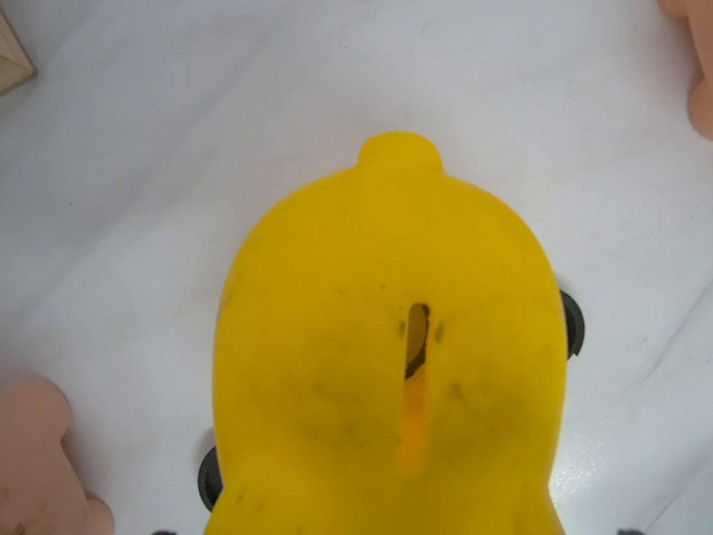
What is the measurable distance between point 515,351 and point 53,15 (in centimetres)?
19.5

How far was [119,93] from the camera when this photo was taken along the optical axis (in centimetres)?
18.1

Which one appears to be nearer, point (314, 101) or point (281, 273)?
point (281, 273)

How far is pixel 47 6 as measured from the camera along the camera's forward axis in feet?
0.592

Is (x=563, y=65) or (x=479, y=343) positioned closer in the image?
(x=479, y=343)

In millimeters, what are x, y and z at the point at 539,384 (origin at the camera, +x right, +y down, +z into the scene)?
(38, 23, 89)

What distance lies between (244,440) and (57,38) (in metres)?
0.165

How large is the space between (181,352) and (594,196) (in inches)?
7.04

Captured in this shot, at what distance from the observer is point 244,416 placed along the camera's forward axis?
0.298 feet

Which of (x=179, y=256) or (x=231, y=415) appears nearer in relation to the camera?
(x=231, y=415)

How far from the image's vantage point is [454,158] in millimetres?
180

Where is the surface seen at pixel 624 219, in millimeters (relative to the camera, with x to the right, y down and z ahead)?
(113, -19, 180)

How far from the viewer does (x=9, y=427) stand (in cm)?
15.8

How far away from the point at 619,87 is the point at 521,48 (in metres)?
0.043

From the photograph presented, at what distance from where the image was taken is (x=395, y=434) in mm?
85

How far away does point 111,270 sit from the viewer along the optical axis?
185mm

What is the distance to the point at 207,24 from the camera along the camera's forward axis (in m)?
0.179
